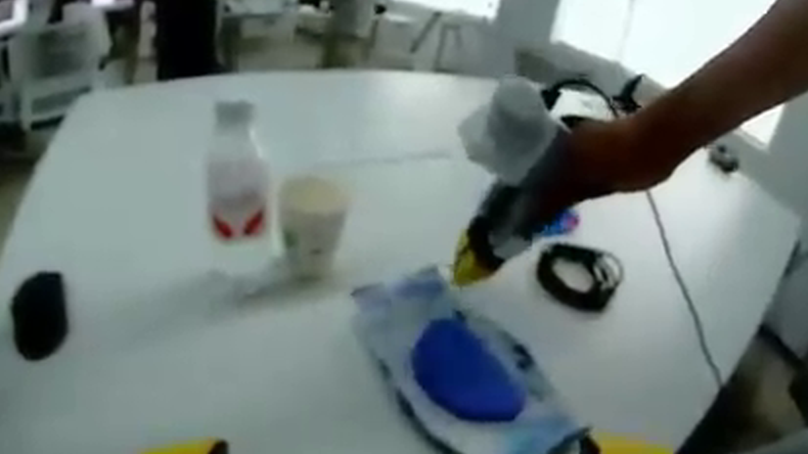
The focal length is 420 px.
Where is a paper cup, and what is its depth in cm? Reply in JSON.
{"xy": [310, 204], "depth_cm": 35.5}
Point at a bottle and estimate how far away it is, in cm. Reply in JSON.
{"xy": [237, 171], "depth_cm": 29.3}
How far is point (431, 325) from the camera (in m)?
0.363
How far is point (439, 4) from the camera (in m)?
3.597
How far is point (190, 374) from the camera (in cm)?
28.5
